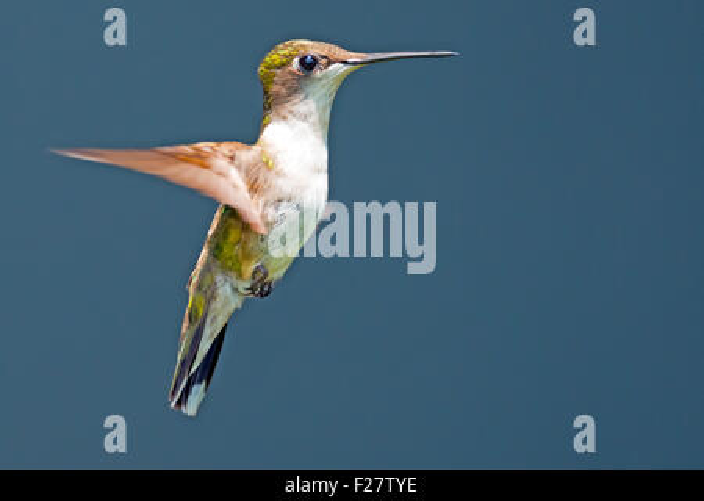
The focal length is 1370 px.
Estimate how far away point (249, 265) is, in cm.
23.1
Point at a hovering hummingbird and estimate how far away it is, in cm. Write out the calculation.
Position in the image: (251, 193)
Endpoints: (169, 400), (323, 43)
Apparent size = √((323 − 169)² + (400 − 43)²) = 389 px
Real size ≈ 6.4 cm
Distance = focal length × real size ÷ apparent size = 1370 × 6.4 ÷ 389 = 22.5 cm
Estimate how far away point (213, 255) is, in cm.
23.5
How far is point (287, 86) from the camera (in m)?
0.226
